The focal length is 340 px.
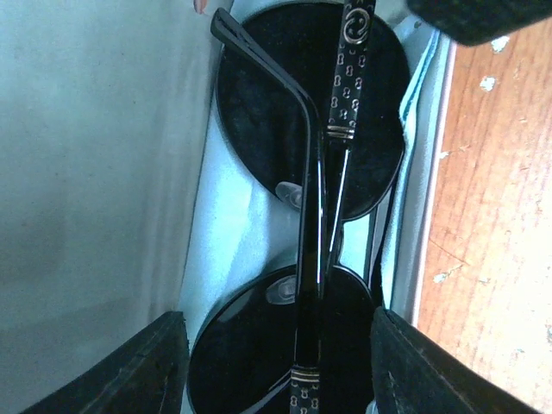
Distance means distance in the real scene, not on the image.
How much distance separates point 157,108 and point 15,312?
0.07m

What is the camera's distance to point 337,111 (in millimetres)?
85

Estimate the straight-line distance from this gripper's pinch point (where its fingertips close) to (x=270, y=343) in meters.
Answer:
0.004

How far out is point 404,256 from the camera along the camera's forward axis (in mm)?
95

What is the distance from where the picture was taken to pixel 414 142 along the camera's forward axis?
0.09 metres

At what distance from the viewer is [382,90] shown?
9.3cm

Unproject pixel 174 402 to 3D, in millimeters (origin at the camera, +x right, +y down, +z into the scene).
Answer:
(-26, 52, 89)

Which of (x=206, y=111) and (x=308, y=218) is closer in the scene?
(x=308, y=218)

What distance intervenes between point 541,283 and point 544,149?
38 mm

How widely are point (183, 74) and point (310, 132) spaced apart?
0.153 ft

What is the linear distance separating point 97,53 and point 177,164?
37 millimetres

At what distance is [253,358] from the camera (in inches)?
3.72

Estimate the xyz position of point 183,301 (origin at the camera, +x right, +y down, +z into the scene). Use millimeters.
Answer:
(-27, 28, 103)

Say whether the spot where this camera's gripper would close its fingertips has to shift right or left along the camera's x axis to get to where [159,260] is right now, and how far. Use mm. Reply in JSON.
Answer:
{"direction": "left", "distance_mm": 37}

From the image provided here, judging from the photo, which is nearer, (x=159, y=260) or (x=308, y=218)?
(x=308, y=218)

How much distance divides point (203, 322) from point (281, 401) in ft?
0.10

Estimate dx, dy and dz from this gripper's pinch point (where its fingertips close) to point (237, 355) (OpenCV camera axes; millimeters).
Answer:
(-11, 7, 0)

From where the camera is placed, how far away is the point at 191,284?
102 millimetres

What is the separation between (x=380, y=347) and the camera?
0.296 ft

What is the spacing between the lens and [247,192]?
10.0 centimetres

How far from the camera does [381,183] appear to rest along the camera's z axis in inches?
3.73

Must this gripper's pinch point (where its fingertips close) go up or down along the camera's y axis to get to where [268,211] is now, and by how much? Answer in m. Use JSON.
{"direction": "up", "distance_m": 0.034}

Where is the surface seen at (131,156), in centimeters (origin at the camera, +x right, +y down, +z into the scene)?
(-4.2, -1.5, 10.0)

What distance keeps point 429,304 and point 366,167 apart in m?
0.05
